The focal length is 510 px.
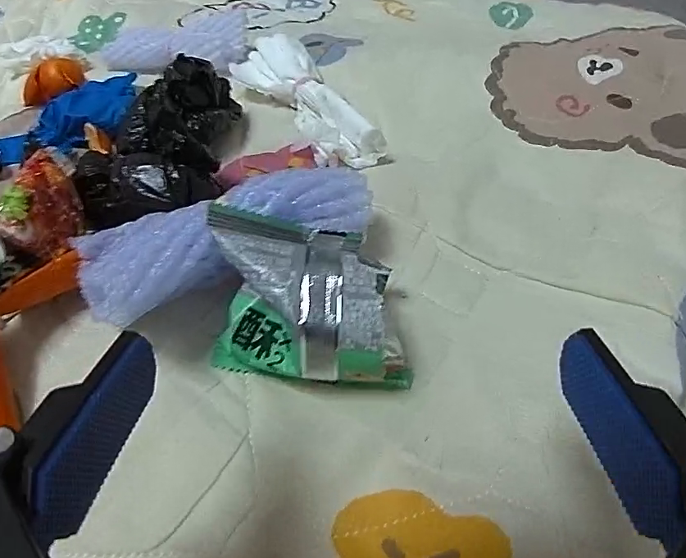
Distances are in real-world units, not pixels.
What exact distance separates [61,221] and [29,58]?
0.348 metres

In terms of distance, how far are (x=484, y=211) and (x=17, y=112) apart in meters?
0.410

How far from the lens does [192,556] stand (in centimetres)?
14.8

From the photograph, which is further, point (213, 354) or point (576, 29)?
point (576, 29)

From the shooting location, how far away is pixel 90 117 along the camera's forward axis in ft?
1.016

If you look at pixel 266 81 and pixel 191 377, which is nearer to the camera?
pixel 191 377

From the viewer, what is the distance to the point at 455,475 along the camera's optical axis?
0.170 m

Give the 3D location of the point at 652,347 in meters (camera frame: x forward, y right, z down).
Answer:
(0.187, 0.132, 0.035)

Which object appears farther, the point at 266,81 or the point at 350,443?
the point at 266,81

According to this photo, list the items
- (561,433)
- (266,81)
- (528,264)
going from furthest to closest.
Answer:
(266,81) > (528,264) > (561,433)

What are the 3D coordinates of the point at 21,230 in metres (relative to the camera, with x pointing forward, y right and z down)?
(0.177, -0.132, -0.014)

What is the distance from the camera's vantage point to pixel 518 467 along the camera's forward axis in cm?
16.8

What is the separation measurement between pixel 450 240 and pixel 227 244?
114 millimetres

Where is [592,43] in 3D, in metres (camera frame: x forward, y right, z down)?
(0.361, 0.217, -0.196)

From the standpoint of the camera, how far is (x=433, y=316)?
0.712 feet

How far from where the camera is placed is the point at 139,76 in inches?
15.93

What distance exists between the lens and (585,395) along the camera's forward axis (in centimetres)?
10.2

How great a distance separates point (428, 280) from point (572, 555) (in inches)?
5.38

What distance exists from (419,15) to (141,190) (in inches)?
15.90

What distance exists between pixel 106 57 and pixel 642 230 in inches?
17.97

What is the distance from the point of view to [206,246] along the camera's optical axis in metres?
0.189

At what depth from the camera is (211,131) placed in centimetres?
29.0

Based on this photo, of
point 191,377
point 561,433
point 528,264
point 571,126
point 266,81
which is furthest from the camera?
point 266,81
